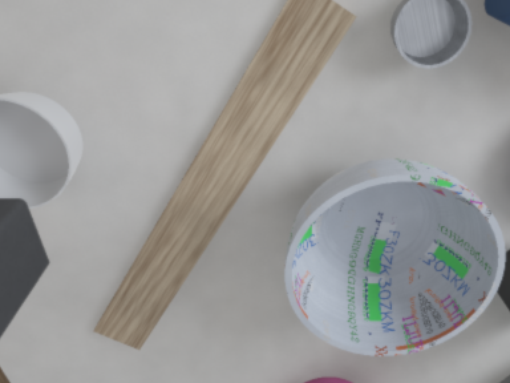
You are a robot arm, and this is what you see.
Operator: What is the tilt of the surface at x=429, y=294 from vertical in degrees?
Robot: 22
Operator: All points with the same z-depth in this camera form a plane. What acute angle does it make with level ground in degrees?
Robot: 28
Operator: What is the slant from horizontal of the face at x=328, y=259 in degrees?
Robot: 48
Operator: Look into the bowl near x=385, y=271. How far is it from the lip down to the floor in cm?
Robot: 4.8
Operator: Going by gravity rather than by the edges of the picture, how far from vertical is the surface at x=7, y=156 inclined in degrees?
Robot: 90
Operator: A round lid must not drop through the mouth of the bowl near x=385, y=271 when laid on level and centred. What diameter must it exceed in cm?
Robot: 9.5
